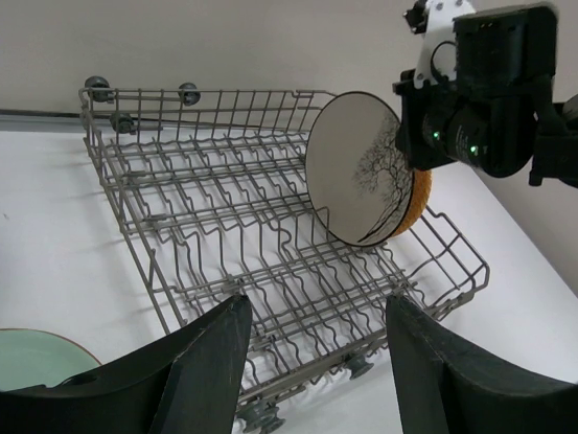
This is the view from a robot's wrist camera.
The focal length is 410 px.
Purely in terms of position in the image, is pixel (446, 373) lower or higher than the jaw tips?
Lower.

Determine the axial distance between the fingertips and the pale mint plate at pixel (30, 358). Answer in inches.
Approx. 3.3 in.

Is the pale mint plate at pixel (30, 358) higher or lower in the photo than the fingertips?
Lower.

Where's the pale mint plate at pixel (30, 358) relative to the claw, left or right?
Left.

